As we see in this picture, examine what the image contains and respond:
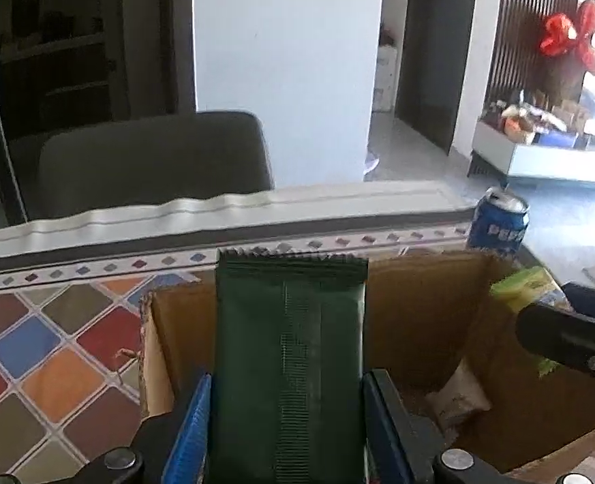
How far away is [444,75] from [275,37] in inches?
85.59

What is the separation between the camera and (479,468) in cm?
6.8

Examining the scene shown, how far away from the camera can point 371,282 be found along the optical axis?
248mm

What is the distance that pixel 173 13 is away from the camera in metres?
1.061

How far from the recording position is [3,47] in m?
2.433

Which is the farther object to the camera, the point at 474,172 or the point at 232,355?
the point at 474,172

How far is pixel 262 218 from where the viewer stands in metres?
0.573

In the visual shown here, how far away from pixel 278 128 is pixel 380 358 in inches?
46.45

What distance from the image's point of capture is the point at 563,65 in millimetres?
2077

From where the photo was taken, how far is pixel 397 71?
131.16 inches

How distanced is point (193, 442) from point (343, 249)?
44.2cm

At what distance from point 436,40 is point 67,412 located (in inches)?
133.41

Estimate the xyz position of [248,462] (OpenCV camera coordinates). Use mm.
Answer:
(-13, 58, 100)

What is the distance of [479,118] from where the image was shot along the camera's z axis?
232.1cm

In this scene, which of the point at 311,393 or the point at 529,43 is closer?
the point at 311,393

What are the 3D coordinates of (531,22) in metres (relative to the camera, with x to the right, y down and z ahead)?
(1.414, -1.358, 1.998)

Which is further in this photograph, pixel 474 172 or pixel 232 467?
pixel 474 172

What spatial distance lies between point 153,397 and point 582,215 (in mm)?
2814

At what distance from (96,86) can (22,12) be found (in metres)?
0.942

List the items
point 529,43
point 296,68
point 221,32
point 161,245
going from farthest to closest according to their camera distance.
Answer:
point 529,43 > point 296,68 > point 221,32 > point 161,245

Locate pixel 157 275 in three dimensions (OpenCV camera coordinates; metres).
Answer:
(-0.161, 0.037, 0.461)

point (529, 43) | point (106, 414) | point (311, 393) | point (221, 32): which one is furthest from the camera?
point (529, 43)

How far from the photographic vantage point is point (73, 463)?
26.1cm
